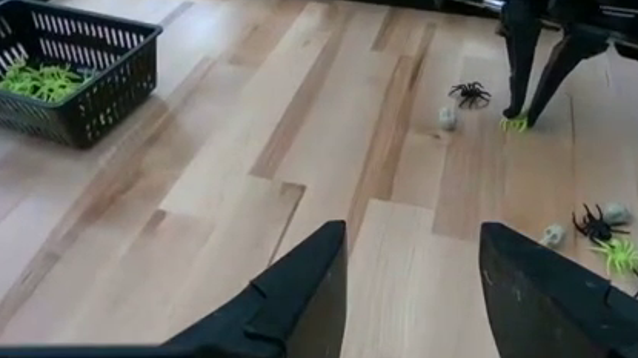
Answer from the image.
(1) side-to-side offset of the black spider seen at (471,94) from fingertips
Measure in centimeters.
Solution: right 7.3
(2) How far must the jaws travel forward to reach the level of the black spider seen at (471,94)? Measure in centimeters. Leave out the unit.
Solution: 31.3
